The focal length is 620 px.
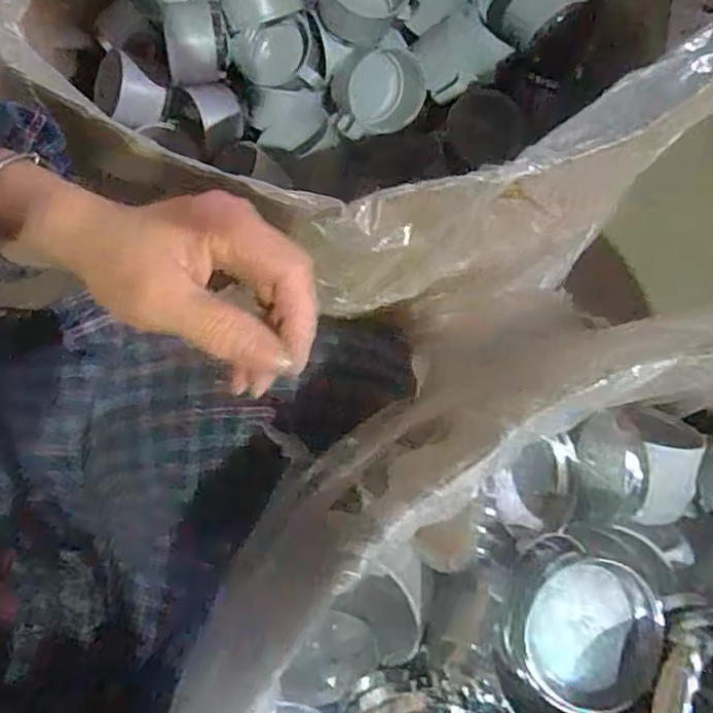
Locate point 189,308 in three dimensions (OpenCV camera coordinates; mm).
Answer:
(-71, -21, 257)

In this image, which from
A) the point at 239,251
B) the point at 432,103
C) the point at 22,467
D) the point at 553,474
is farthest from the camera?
the point at 432,103

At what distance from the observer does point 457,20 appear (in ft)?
2.309

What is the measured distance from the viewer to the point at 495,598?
0.431m

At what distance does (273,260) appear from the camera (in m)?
0.256

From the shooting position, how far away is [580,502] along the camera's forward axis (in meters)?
0.486

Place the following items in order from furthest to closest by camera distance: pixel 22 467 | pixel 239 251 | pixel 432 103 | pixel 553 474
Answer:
1. pixel 432 103
2. pixel 553 474
3. pixel 22 467
4. pixel 239 251

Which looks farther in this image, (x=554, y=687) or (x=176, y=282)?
(x=554, y=687)

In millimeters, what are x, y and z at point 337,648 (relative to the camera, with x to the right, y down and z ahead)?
(-16, 209, 499)

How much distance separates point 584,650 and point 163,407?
307mm

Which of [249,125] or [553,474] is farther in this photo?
[249,125]

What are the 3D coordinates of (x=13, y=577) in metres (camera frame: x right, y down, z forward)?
(-0.204, 0.129, 0.382)

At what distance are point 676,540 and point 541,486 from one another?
98 millimetres

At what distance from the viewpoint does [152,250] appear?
0.262m

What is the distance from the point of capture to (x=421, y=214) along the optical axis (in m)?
0.373

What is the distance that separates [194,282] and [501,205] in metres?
0.207

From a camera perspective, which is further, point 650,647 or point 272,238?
point 650,647

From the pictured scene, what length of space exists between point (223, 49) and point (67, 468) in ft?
1.545

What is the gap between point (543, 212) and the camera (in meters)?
0.410

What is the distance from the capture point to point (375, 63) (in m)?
0.662

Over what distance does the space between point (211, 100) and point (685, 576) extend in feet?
2.075

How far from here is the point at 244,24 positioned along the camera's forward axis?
2.119 feet

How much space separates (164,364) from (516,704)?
12.38 inches
